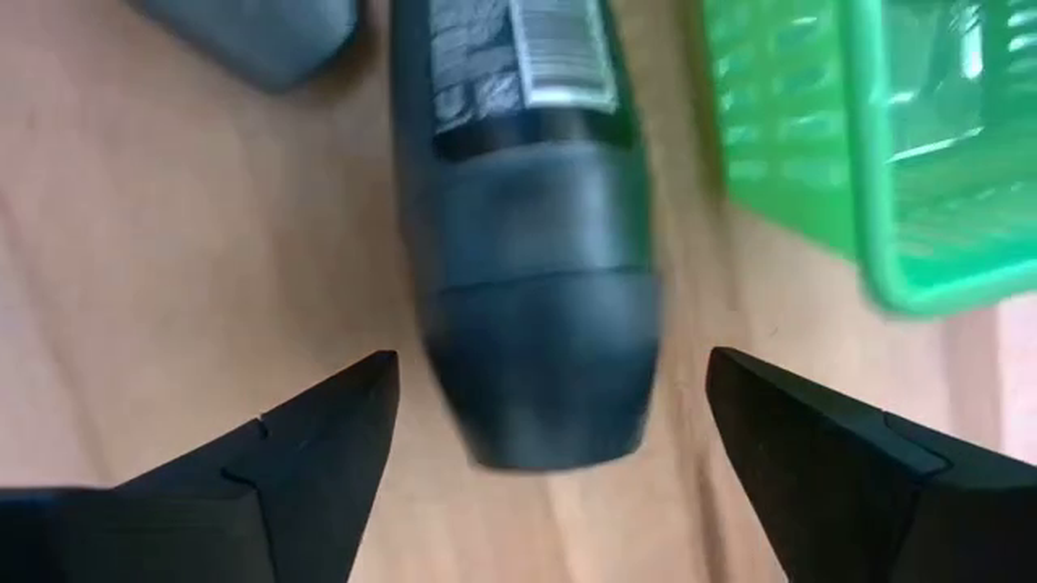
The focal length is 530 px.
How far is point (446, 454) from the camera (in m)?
0.12
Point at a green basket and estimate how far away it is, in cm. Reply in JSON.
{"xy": [859, 146], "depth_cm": 6.7}
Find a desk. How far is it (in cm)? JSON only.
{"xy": [146, 292], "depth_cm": 10.6}
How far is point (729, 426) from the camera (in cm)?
9.8
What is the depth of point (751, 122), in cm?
10.0
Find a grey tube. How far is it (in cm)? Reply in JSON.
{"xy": [527, 243], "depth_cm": 7.7}
